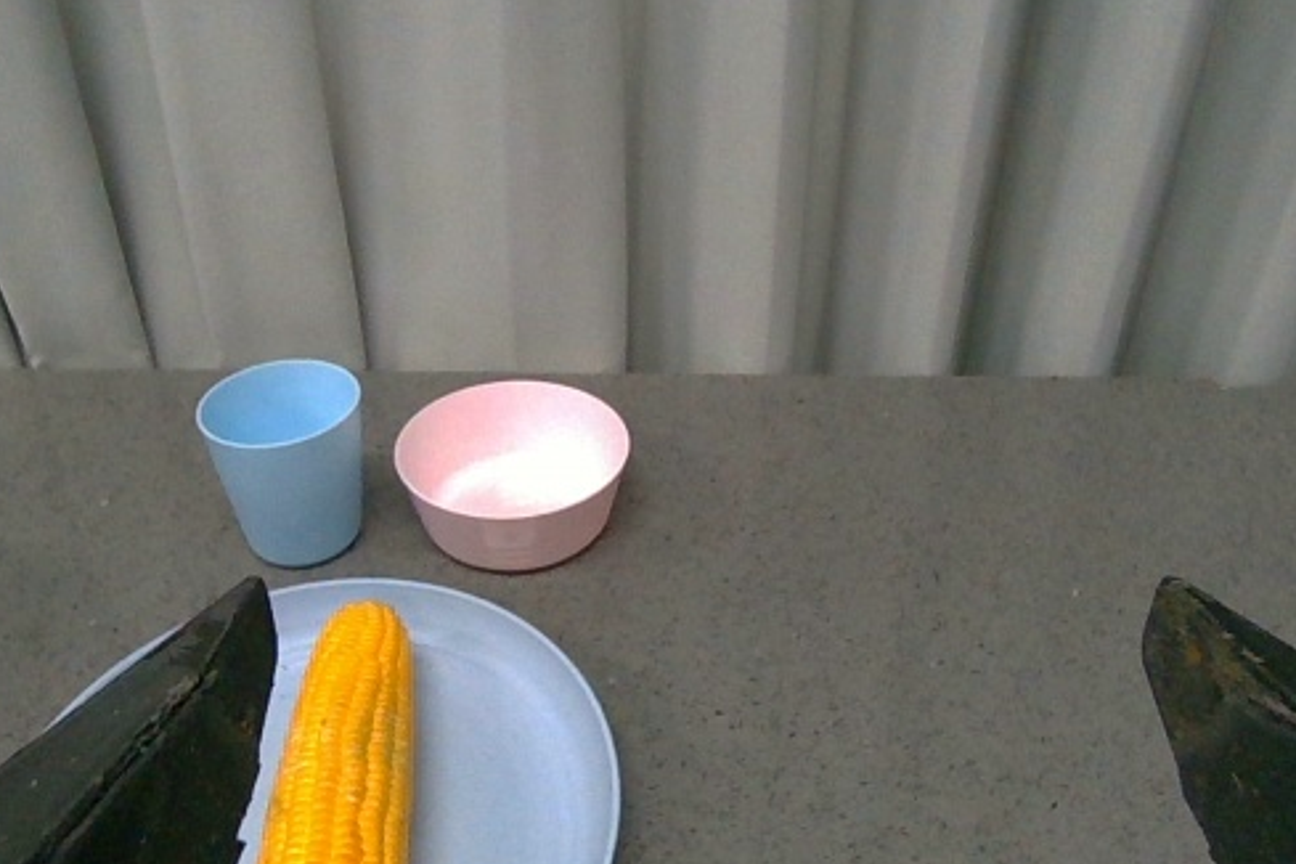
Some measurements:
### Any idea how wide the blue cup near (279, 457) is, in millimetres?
68 mm or so.

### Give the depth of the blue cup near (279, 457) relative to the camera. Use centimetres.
It's 48.1 cm away.

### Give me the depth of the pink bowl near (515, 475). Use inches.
About 23.1 in from the camera.

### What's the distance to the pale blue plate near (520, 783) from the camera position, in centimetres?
Depth: 40.5 cm.

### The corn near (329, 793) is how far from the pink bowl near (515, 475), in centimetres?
My estimate is 25.4 cm.

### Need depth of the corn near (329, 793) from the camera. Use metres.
It's roughly 0.350 m from the lens.

